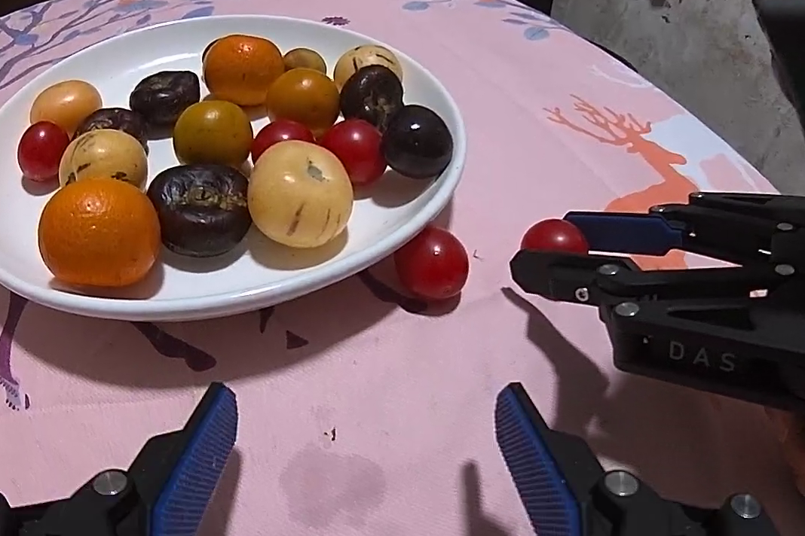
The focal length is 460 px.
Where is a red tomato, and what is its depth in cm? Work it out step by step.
Position in the image: (353, 141)
Endpoints: (337, 123), (381, 176)
Size in the image = √((381 − 337)² + (176 − 123)²) = 69 px
True size ≈ 3.1 cm
Depth = focal length × true size / size in the image = 460 × 3.1 / 69 = 20.7 cm
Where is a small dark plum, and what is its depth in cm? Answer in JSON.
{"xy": [373, 93], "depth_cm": 21.2}
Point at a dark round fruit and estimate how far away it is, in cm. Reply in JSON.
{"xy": [202, 209], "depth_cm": 16.6}
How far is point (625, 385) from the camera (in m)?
0.166
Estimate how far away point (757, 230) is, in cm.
13.1
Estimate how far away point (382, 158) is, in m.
0.203
